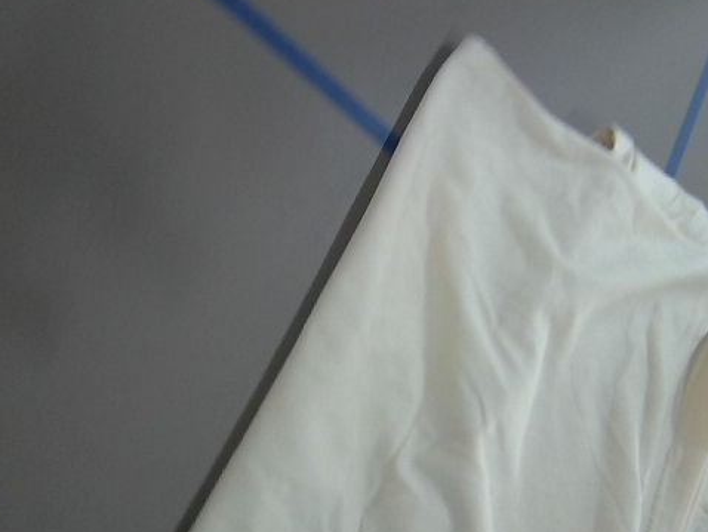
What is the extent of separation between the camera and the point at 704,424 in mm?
402

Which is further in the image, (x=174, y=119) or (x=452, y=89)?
(x=452, y=89)

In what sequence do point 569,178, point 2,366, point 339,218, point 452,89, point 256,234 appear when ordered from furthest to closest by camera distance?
point 569,178
point 452,89
point 339,218
point 256,234
point 2,366

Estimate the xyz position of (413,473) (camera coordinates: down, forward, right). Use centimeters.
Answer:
(9.1, 30.4, 2.6)

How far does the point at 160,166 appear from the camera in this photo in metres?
0.25

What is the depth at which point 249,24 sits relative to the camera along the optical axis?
0.28m

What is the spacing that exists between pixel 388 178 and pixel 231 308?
9.1 centimetres

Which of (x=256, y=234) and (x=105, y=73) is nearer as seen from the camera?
(x=105, y=73)

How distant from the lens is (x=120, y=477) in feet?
0.78

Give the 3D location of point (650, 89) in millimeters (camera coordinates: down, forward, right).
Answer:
(-105, 415, 176)

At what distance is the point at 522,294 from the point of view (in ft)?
1.09

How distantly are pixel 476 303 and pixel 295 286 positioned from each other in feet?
0.30

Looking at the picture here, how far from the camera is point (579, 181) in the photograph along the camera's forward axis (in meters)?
0.37

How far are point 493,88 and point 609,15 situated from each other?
0.373 feet

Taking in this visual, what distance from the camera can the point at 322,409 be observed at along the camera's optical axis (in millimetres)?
280

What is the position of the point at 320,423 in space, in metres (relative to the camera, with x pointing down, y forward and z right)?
(0.064, 0.280, -0.014)

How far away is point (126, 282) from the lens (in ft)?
0.80

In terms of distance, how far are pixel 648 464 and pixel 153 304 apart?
0.29 m

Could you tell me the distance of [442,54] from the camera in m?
0.33

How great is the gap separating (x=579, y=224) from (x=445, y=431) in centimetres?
13.3

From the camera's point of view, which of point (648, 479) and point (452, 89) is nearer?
point (452, 89)

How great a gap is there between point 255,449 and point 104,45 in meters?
0.16

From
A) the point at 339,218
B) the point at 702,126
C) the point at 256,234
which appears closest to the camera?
the point at 256,234
